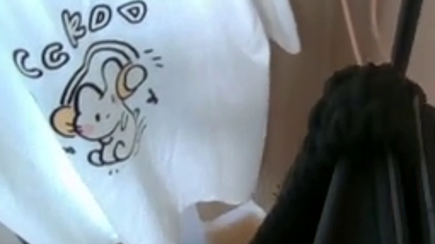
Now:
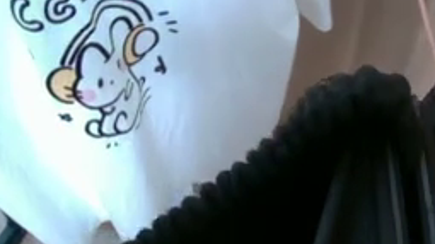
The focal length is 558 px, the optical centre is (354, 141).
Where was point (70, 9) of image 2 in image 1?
[64, 56]
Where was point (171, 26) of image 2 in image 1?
[156, 61]
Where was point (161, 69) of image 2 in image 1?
[152, 100]
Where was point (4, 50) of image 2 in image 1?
[10, 96]
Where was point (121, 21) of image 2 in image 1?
[112, 61]
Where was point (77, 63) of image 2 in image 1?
[75, 102]
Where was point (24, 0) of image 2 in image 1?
[24, 52]
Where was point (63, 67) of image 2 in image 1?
[63, 106]
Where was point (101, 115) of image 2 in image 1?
[101, 145]
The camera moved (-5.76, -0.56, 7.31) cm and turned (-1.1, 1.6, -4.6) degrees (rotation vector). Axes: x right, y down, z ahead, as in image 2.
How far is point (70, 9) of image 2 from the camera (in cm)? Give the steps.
In image 1: (64, 56)
Lens distortion: small
Corrected for the turn = (64, 56) rotated by (1.1, -1.6, 4.6) degrees = (51, 20)
Parallax in x = 51 - 70 = -19 px
Pixels from centre = 51 - 354 = -303 px
Depth = (focal length · move right - pixels from centre · move ahead) / parallax = (558 · (-5.76) - (-303) · 7.31) / (-19) = (-3214.08 - (-2214.93)) / (-19) = -999.15 / (-19) = 52.6 cm
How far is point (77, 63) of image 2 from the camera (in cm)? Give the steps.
In image 1: (75, 102)
Lens distortion: small
Corrected for the turn = (75, 102) rotated by (1.1, -1.6, 4.6) degrees = (59, 67)
Parallax in x = 59 - 77 = -18 px
Pixels from centre = 59 - 354 = -295 px
Depth = (focal length · move right - pixels from centre · move ahead) / parallax = (558 · (-5.76) - (-295) · 7.31) / (-18) = (-3214.08 - (-2156.45)) / (-18) = -1057.63 / (-18) = 58.8 cm
